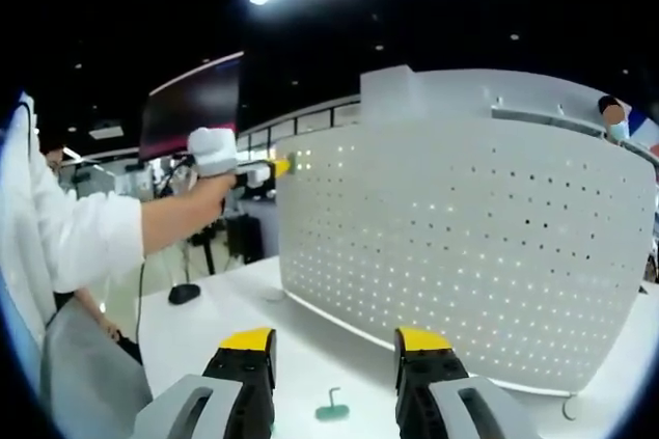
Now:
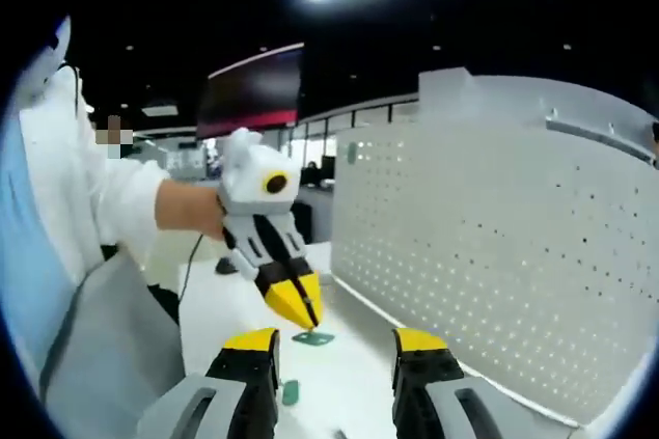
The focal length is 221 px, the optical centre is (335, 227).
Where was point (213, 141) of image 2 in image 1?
[158, 161]
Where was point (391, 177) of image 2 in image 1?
[332, 184]
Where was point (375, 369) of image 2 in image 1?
[344, 381]
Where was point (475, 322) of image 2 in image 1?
[439, 320]
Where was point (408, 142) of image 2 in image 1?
[347, 146]
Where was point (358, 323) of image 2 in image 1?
[319, 336]
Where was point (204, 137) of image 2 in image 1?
[149, 158]
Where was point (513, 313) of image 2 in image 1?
[478, 307]
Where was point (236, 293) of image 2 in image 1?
[193, 322]
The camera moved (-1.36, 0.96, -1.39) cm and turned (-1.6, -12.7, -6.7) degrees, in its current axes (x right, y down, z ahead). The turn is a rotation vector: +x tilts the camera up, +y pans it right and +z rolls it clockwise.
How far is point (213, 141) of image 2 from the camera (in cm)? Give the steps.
Same point in image 1: (158, 161)
Lens distortion: too large to triangulate
Depth ≈ 431.0 cm
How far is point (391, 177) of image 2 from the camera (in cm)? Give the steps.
Same point in image 1: (332, 184)
Lens distortion: small
Without the rotation = (332, 184) rotated by (1.6, 12.7, 6.7) degrees = (387, 179)
Shift in x = 387 - 391 = -4 px, too small to triangulate
Depth ≈ 37.1 cm
